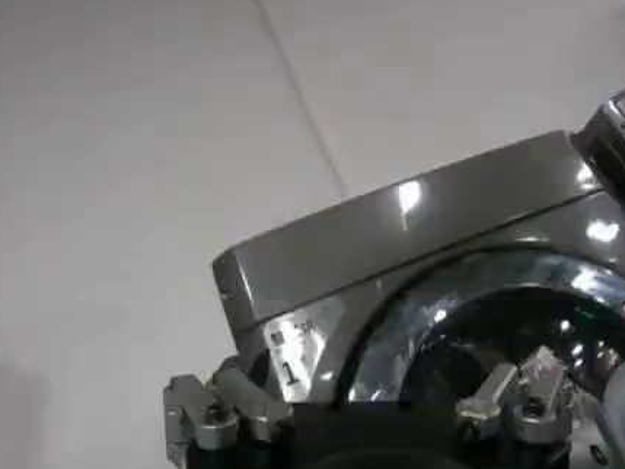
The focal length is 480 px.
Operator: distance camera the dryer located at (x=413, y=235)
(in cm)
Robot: That's 73.8 cm.
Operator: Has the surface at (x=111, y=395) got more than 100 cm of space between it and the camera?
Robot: yes
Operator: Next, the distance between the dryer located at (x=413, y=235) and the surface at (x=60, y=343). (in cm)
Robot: Approximately 120.4 cm.
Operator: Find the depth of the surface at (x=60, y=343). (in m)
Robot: Roughly 1.465 m from the viewpoint.
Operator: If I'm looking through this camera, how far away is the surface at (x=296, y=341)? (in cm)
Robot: Maybe 67.6 cm.
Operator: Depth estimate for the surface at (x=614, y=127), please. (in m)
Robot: The camera is 0.824 m from the surface at (x=614, y=127).
